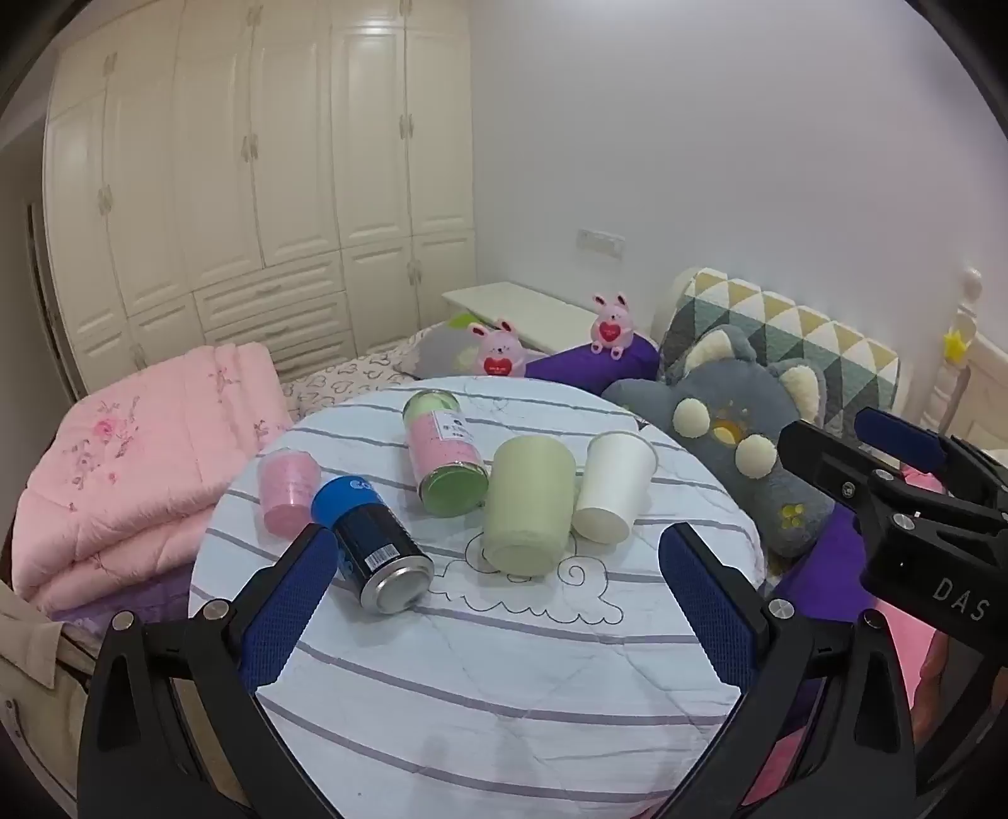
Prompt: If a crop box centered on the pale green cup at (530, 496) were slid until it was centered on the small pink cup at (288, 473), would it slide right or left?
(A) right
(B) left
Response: B

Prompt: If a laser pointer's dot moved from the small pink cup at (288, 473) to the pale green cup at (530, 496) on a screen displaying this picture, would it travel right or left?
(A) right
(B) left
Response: A

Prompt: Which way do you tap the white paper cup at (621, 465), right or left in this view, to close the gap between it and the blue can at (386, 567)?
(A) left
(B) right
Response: A

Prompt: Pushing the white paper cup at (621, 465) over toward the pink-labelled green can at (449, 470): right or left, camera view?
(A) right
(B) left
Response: B

